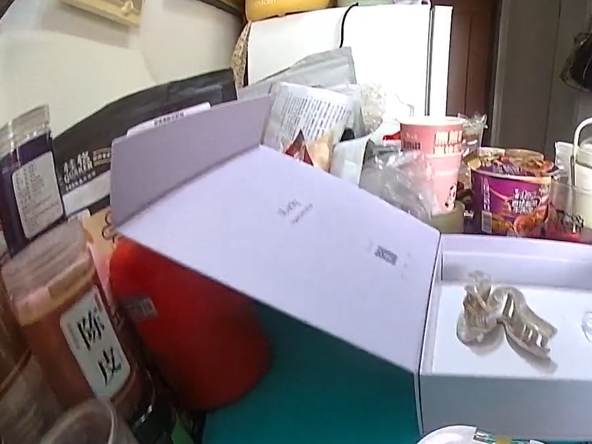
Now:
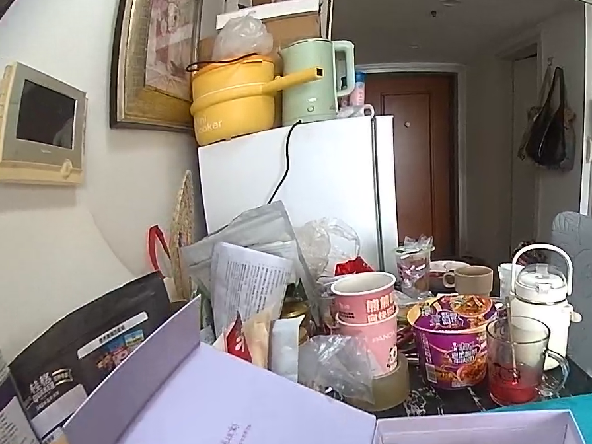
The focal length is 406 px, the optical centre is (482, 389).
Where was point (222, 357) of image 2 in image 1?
[282, 156]
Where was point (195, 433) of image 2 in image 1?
[252, 200]
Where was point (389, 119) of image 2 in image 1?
[448, 9]
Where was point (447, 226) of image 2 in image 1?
hidden
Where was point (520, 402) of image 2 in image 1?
hidden
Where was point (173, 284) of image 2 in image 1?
hidden
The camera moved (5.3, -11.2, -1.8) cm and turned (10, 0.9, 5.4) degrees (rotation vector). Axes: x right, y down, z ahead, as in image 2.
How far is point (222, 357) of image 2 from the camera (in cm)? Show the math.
Same point in image 1: (282, 156)
Lens distortion: too large to triangulate
Depth by eye ≈ 34.8 cm
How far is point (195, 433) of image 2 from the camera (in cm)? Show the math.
Same point in image 1: (252, 200)
Lens distortion: too large to triangulate
Depth by eye ≈ 26.8 cm
